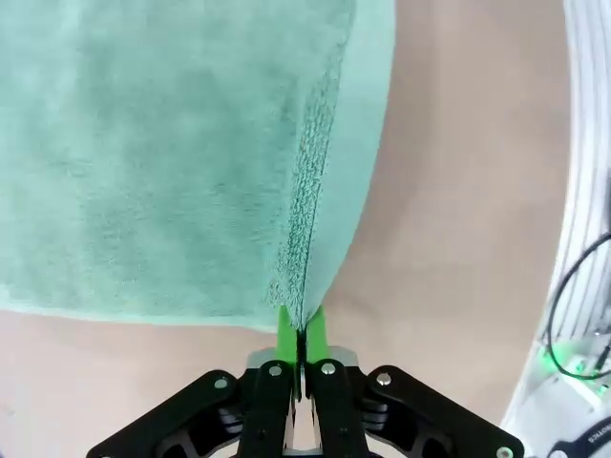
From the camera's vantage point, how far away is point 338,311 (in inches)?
7.79

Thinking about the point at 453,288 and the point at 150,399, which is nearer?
the point at 453,288

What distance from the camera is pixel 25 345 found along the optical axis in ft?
0.703

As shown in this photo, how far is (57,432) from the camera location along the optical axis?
0.242 m

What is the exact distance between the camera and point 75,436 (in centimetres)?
24.1

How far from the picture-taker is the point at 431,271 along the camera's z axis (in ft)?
0.626

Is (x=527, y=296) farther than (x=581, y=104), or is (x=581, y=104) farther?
(x=581, y=104)

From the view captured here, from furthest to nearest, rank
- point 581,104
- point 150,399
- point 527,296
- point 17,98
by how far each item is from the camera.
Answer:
point 581,104
point 150,399
point 527,296
point 17,98

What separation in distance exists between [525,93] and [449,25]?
0.196ft

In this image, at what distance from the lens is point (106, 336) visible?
207 mm

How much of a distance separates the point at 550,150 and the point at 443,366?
0.156 metres

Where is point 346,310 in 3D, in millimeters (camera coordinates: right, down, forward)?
(24, 44, 198)

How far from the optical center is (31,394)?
9.06 inches

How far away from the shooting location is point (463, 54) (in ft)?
0.516

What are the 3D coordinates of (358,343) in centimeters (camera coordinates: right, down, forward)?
(3.3, 6.6, 20.4)

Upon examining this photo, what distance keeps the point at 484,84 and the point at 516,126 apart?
0.031 meters

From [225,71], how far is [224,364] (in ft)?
0.567

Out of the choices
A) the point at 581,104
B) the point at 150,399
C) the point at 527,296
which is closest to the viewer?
the point at 527,296

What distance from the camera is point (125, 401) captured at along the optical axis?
0.731 ft

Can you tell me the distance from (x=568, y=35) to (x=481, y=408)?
0.275 meters

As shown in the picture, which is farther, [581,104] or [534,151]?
[581,104]

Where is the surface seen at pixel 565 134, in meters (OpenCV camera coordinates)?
(0.163, -0.063, 0.166)
